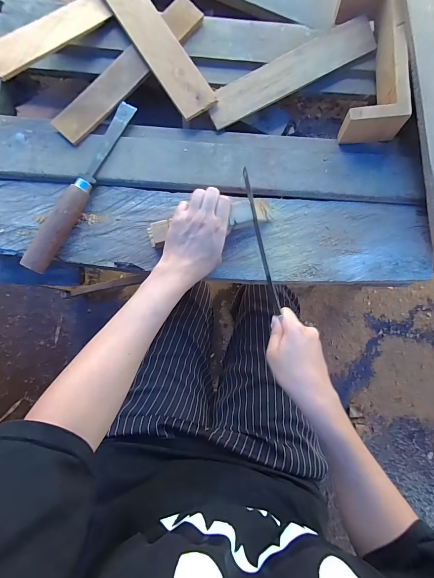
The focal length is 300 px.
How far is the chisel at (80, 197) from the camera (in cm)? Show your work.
Edges: (131, 106), (30, 270)
Actual span ≈ 26.3 cm
Apparent span = √((131 - 30)² + (270 - 106)²) = 193 px
Distance = focal length · actual span / apparent span = 300 · 26.3 / 193 = 40.9 cm
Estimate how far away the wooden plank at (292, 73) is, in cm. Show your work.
Edges: (210, 114), (372, 29)
Actual span ≈ 26.7 cm
Apparent span = √((372 - 210)² + (114 - 29)²) = 183 px
Distance = focal length · actual span / apparent span = 300 · 26.7 / 183 = 43.8 cm
